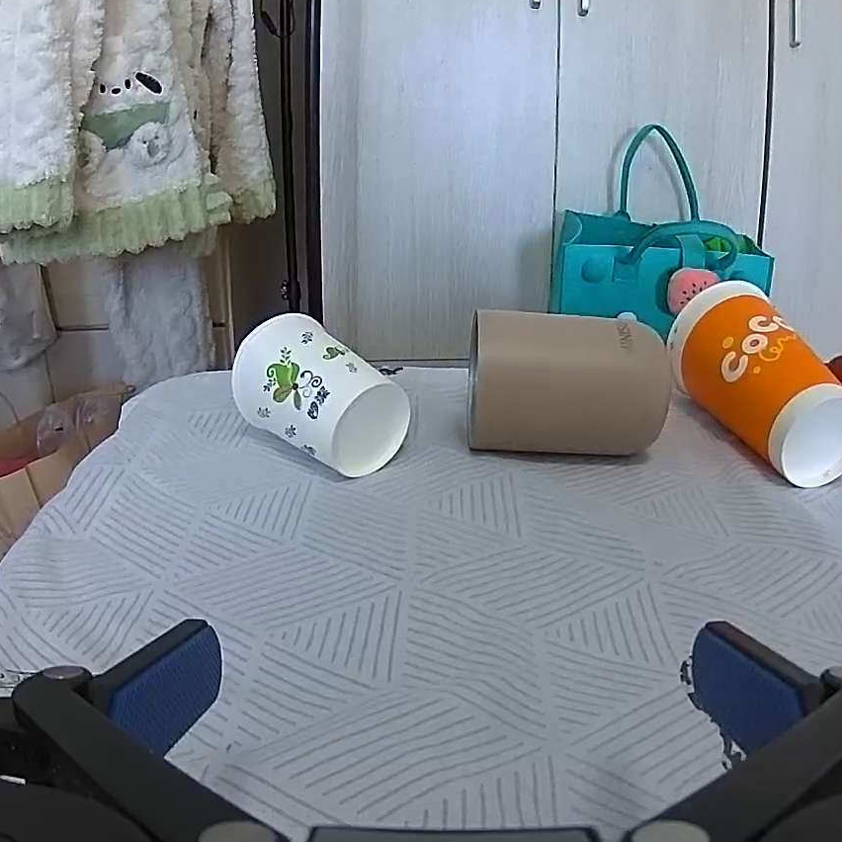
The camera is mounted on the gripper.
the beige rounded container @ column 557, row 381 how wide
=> 2.8 inches.
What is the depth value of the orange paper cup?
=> 16.1 inches.
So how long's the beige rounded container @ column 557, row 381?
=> 4.2 inches.
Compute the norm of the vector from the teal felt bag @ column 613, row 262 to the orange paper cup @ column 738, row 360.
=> 20.4 inches.
